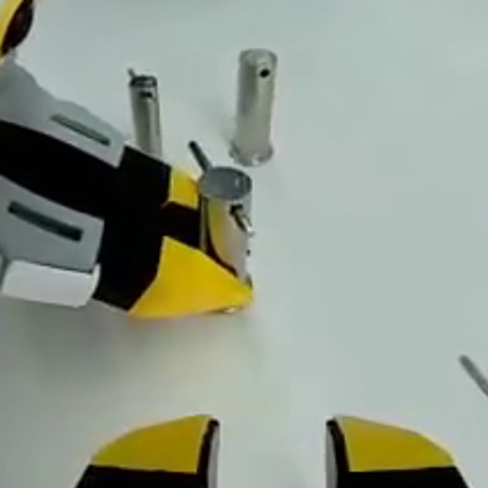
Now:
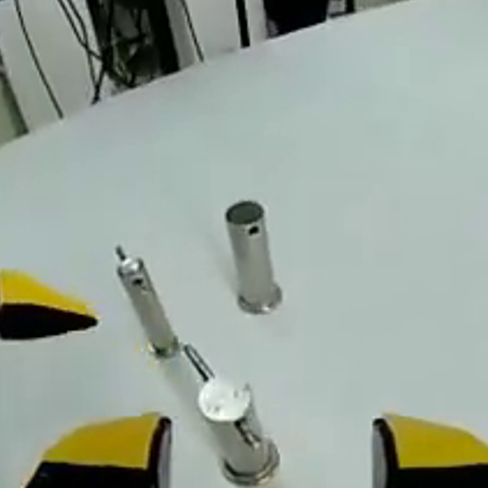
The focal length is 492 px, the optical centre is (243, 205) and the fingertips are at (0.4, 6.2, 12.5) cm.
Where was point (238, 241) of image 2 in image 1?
[245, 90]
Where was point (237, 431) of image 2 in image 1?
[229, 212]
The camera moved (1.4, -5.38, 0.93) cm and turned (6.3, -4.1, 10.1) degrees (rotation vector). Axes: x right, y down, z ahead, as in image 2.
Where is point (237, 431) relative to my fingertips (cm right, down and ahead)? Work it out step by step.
In image 1: (229, 212)
Lens distortion: too large to triangulate
Estimated depth ≈ 16.0 cm
Right of the camera ≈ -0.2 cm
Down from the camera ≈ 7.9 cm
Offset = (right, down, depth) - fingertips = (-0.2, 7.9, 16.0) - (0.4, 6.2, 12.5) = (-0.6, 1.7, 3.5) cm
Between the fingers? no
